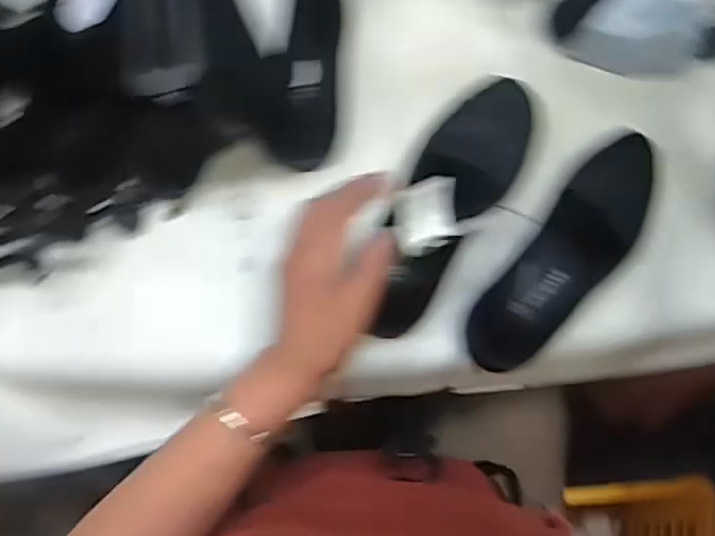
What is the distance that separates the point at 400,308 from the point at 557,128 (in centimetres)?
24.2

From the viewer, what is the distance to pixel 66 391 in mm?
485

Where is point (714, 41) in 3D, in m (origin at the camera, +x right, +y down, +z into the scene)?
(0.412, -0.236, 0.620)

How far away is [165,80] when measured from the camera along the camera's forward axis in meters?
0.473

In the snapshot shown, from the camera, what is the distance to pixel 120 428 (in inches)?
20.04

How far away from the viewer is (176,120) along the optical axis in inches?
20.12

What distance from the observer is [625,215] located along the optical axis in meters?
0.564

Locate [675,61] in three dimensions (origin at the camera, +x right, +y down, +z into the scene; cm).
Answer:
(35.4, -21.0, 62.2)

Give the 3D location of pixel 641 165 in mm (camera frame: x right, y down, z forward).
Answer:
(274, -90, 573)

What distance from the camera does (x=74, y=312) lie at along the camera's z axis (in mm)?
496

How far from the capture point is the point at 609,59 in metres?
0.635

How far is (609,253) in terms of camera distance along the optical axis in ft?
1.827

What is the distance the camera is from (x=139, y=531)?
38.9 centimetres
